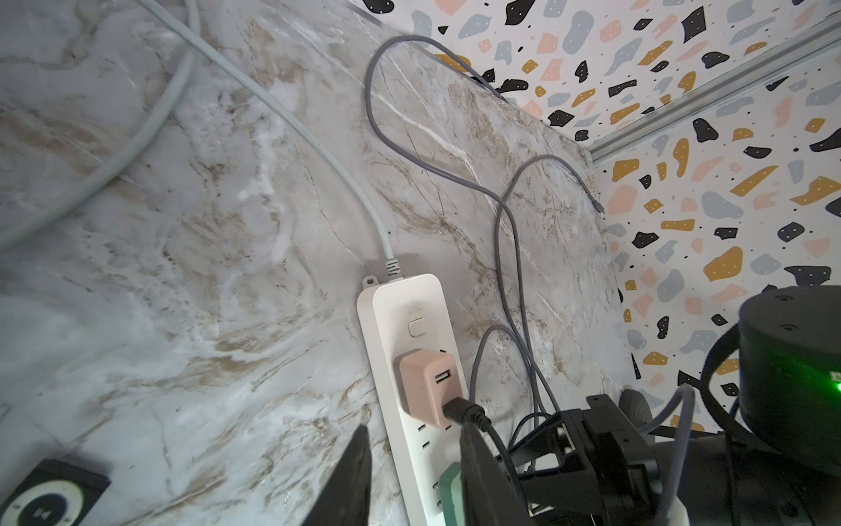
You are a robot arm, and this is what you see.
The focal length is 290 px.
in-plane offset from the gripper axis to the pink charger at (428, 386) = right 0.8 cm, down 6.0 cm
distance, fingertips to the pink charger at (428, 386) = 9.8 cm
